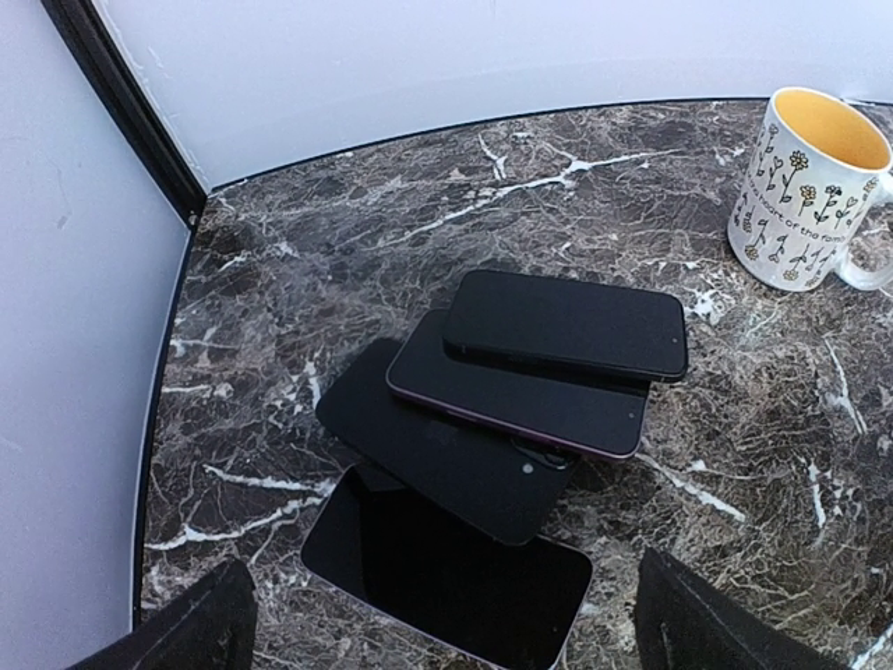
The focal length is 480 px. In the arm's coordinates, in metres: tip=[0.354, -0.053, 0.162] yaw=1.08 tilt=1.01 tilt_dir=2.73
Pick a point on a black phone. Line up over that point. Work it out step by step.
Black phone: at (489, 599)
Spot straight below the gripper: (483, 605)
Offset right in the image ~ 0.003 m
Offset up in the image ~ 0.003 m
Image right, in the arm's axes = (cos(yaw), sin(yaw)) = (cos(1.08), sin(1.08)) = (0.471, 0.882)
Image up, in the arm's axes = (-sin(yaw), cos(yaw)) = (-0.882, 0.471)
Move = offset right * image right + offset up * image up = 0.003 * (0.471, 0.882) + 0.003 * (-0.882, 0.471) = (-0.001, 0.004) m
Goal = tip + move = (0.354, -0.053) + (-0.001, 0.004) = (0.353, -0.049) m
Distance to move = sqrt((-0.001)**2 + 0.004**2) = 0.004 m
Lined up before the move (within 0.02 m)? 0.004 < 0.02, so yes
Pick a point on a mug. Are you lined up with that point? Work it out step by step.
Mug: at (816, 173)
Spot straight below the gripper: (483, 605)
Offset right in the image ~ 0.206 m
Offset up in the image ~ 0.176 m
Image right, in the arm's axes = (cos(yaw), sin(yaw)) = (cos(1.08), sin(1.08)) = (0.471, 0.882)
Image up, in the arm's axes = (-sin(yaw), cos(yaw)) = (-0.882, 0.471)
Move = offset right * image right + offset up * image up = 0.206 * (0.471, 0.882) + 0.176 * (-0.882, 0.471) = (-0.058, 0.265) m
Goal = tip + move = (0.354, -0.053) + (-0.058, 0.265) = (0.296, 0.212) m
Distance to move = sqrt((-0.058)**2 + 0.265**2) = 0.271 m
Lined up (within 0.02 m)? 0.271 >= 0.02, so no
